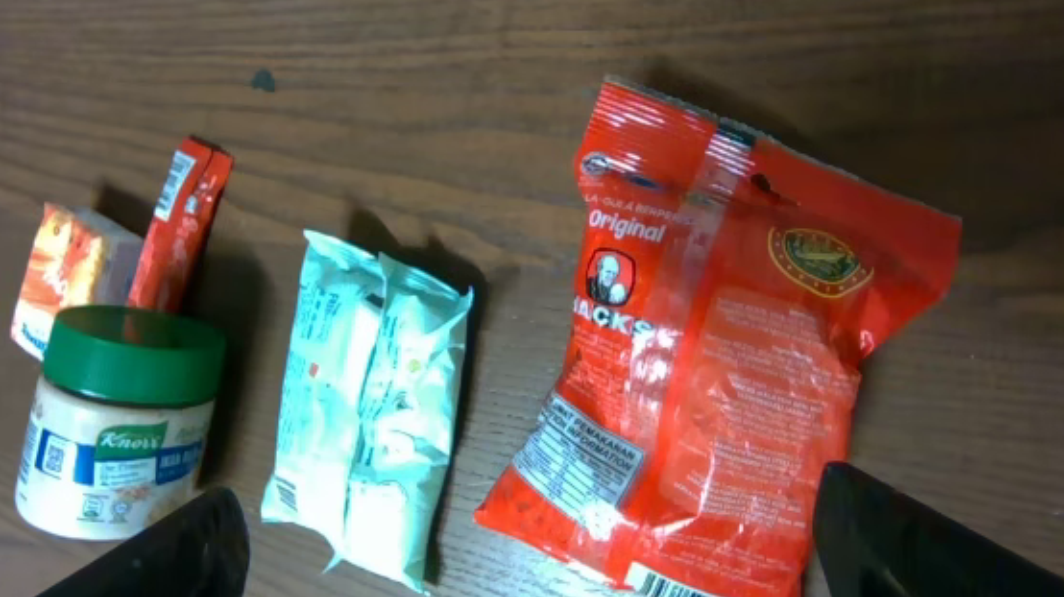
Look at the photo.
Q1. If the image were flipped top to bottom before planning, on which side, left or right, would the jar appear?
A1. left

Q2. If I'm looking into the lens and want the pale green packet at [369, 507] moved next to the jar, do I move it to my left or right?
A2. right

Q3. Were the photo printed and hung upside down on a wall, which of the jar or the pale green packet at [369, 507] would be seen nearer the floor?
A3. the jar

